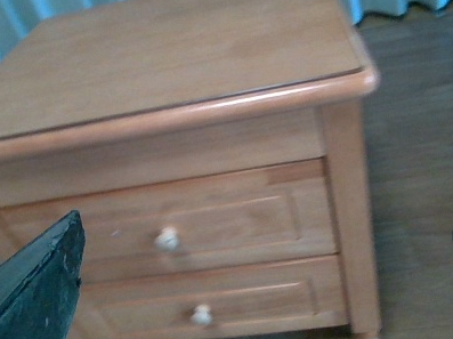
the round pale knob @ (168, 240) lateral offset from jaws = 7.1 cm to the left
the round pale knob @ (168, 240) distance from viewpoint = 51.2 cm
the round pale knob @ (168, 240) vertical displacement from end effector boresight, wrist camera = 30.5 cm down
